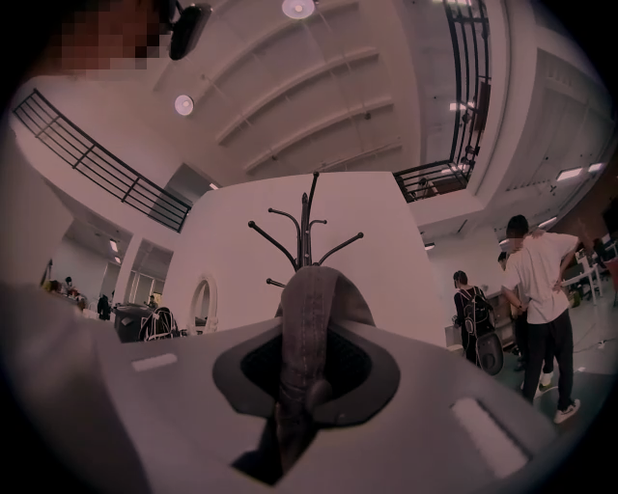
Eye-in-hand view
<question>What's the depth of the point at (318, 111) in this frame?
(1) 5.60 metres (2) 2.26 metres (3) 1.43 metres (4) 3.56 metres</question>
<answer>(4)</answer>
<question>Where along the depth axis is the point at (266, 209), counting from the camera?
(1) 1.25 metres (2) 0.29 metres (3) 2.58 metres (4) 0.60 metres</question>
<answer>(1)</answer>
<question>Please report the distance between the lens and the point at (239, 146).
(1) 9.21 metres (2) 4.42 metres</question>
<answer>(2)</answer>
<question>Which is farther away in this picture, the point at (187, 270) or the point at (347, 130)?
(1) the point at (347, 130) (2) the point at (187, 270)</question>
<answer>(1)</answer>
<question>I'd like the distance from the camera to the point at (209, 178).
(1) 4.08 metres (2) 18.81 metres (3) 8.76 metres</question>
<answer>(1)</answer>
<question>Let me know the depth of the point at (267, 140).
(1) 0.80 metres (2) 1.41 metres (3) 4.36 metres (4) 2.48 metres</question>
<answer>(3)</answer>
